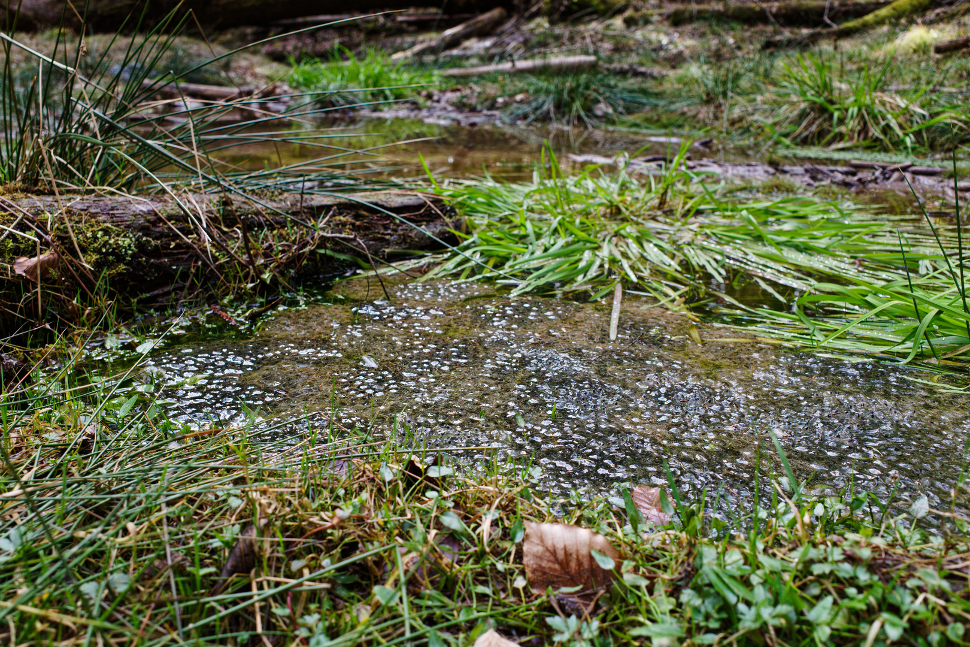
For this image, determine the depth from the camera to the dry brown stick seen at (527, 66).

2008mm.

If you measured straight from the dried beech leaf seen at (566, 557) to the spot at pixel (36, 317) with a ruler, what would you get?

552mm.

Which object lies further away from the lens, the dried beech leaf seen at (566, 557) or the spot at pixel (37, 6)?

The spot at pixel (37, 6).

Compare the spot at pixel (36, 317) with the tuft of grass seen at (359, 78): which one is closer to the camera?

The spot at pixel (36, 317).

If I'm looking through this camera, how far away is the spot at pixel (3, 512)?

513mm.

